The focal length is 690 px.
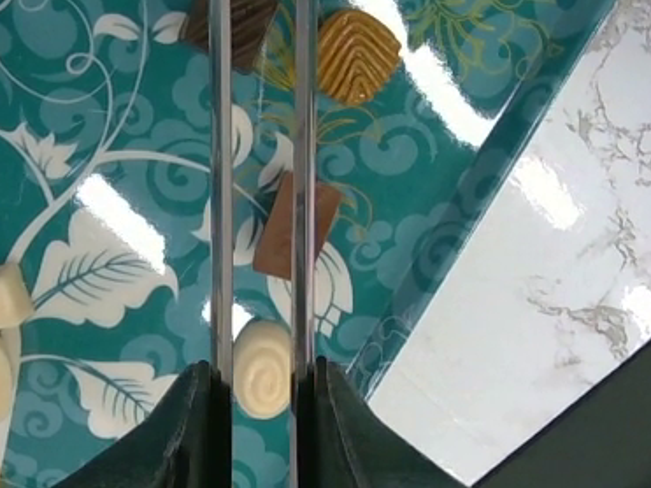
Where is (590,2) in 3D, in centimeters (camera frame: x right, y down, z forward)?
(8.6, -7.9, 23.8)

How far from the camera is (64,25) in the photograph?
22.1cm

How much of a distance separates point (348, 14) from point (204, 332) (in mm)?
124

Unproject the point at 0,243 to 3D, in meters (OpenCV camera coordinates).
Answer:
(-0.116, 0.000, 0.238)

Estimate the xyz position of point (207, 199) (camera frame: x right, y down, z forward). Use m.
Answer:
(-0.042, -0.016, 0.244)

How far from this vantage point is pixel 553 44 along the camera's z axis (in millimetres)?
244

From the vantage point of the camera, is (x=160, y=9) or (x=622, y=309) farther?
(x=622, y=309)

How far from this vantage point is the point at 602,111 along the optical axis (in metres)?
0.260

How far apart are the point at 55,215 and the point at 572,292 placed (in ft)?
0.656

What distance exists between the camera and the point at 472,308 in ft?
0.905

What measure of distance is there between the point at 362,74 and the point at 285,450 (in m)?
0.152

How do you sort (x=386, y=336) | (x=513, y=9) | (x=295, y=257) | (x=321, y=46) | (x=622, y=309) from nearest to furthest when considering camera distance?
(x=295, y=257) → (x=321, y=46) → (x=513, y=9) → (x=386, y=336) → (x=622, y=309)

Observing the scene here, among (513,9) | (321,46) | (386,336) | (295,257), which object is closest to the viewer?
(295,257)

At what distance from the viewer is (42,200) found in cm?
23.6

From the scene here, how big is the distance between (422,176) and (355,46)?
57 mm

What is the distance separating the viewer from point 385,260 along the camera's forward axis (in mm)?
261

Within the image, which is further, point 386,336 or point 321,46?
point 386,336

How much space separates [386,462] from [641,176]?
21.6cm

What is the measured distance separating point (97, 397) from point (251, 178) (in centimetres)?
10.6

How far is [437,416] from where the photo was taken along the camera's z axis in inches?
11.37

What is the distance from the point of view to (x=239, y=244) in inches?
9.85

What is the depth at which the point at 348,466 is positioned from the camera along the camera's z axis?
0.089 metres
